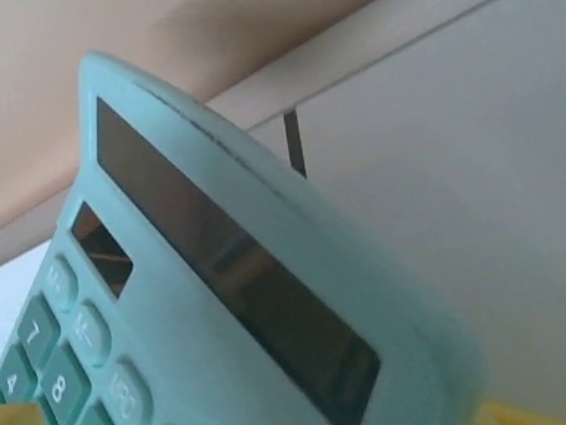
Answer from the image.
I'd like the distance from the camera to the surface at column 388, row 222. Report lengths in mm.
Relative to the camera, the surface at column 388, row 222 sits at a depth of 126 mm.

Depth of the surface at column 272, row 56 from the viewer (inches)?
Relative to the camera, the surface at column 272, row 56 sits at a depth of 6.7 in.

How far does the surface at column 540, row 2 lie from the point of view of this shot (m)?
The z-distance from the camera to the surface at column 540, row 2 is 0.121 m.

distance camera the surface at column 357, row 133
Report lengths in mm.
The estimated depth of the surface at column 357, row 133 from the camera is 138 mm.

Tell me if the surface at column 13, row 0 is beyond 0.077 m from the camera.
Yes.

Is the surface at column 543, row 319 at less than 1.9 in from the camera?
No.

